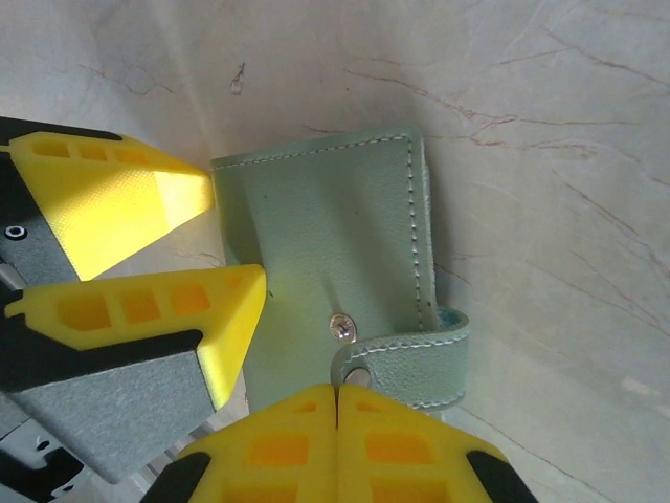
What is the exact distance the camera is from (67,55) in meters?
0.201

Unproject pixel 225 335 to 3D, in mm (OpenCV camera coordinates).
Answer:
(-26, 21, 102)

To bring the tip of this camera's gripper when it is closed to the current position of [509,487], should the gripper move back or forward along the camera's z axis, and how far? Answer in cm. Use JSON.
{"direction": "back", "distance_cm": 3.8}

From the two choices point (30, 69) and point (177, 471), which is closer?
point (177, 471)

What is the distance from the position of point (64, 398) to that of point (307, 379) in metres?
0.063

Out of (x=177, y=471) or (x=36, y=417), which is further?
(x=36, y=417)

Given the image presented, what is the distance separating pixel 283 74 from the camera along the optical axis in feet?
0.423

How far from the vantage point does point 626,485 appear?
0.327ft

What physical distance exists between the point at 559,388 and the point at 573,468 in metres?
0.023

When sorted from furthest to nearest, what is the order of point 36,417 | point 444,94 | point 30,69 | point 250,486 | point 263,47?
point 30,69 → point 263,47 → point 444,94 → point 36,417 → point 250,486

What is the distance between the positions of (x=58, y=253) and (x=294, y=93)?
100 mm

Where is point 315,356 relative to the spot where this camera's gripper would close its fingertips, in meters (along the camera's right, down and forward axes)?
(-0.006, -0.005, 0.028)

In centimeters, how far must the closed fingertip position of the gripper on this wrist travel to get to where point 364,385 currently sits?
0.8

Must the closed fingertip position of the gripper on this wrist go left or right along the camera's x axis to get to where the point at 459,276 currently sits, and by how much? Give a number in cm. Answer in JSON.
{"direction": "right", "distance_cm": 3.3}

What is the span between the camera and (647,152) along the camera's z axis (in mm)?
82

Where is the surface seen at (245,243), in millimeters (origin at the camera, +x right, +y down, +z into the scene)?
(-27, -3, 130)

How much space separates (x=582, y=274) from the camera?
9.4 centimetres

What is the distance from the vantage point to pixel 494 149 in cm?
9.8

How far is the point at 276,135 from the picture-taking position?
13.7cm

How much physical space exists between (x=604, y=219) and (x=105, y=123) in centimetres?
20.7

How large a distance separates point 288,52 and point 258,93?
18mm

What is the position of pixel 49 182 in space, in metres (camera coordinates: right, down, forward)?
(-0.088, -0.022, 0.128)

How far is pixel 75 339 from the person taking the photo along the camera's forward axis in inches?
3.35

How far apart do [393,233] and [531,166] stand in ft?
0.116

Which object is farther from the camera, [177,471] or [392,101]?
[392,101]

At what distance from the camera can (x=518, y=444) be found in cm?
11.3

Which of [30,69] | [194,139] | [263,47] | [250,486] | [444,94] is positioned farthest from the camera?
[30,69]
